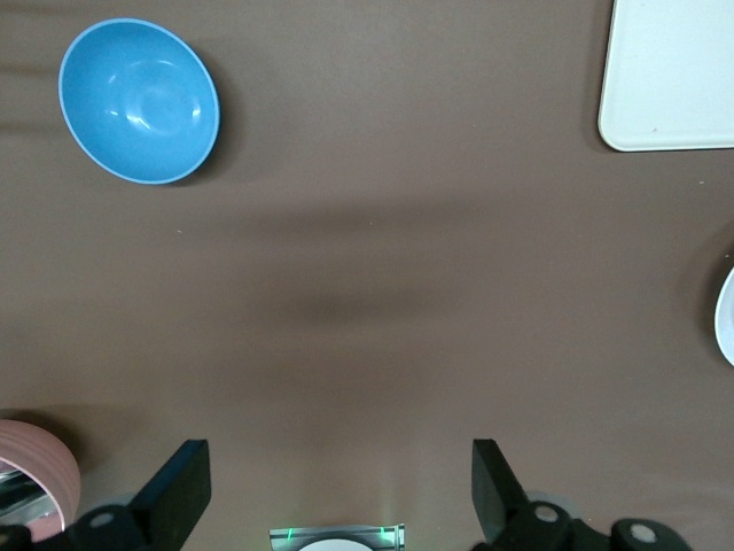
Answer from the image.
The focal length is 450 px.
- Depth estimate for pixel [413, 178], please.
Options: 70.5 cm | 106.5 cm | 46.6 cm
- 46.6 cm
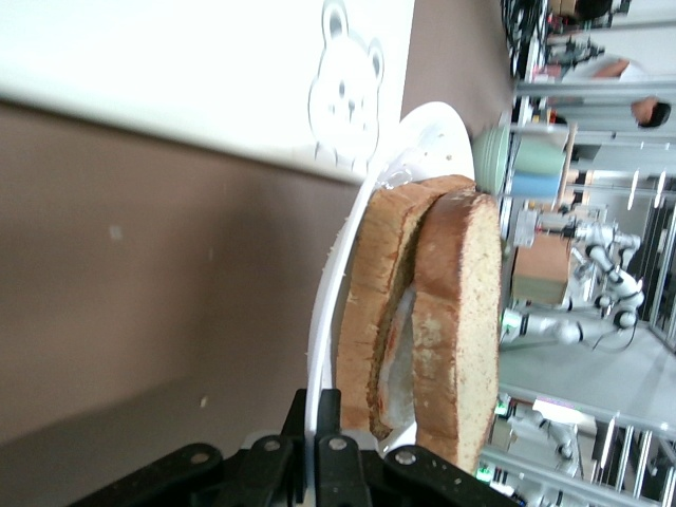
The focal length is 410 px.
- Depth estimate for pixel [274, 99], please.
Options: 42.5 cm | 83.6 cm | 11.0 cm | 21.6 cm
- 21.6 cm
